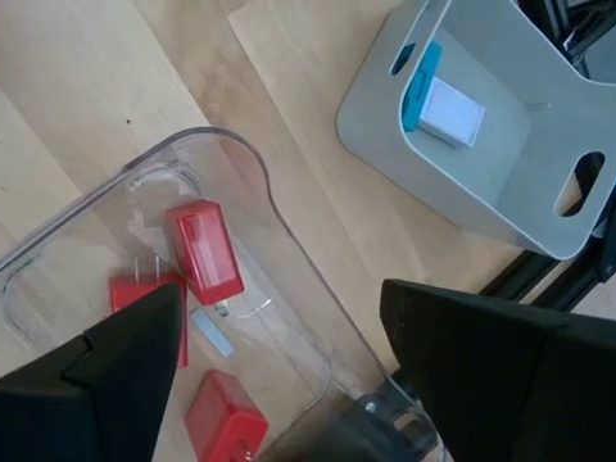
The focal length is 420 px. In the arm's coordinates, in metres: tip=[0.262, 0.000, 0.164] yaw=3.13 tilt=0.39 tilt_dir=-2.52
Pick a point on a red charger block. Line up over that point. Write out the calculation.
Red charger block: at (226, 422)
Going straight down, the gripper lands at: (192, 232)
Gap right in the picture ≈ 0.017 m
Gap up in the picture ≈ -0.115 m
Picture right, in the arm's axes = (cos(yaw), sin(yaw)) = (cos(3.13), sin(3.13)) = (-1.000, 0.012)
Picture up, in the arm's axes = (-sin(yaw), cos(yaw)) = (-0.012, -1.000)
Move = gap right × picture right + gap up × picture up = 0.017 × (-1.000, 0.012) + (-0.115) × (-0.012, -1.000) = (-0.016, 0.115) m
New position = tip + move = (0.262, 0.000) + (-0.016, 0.115) = (0.246, 0.115) m
Length of the move = √((-0.016)² + 0.115²) = 0.116 m
Lined up before the move (within 0.02 m)? 0.116 ≥ 0.02, so no
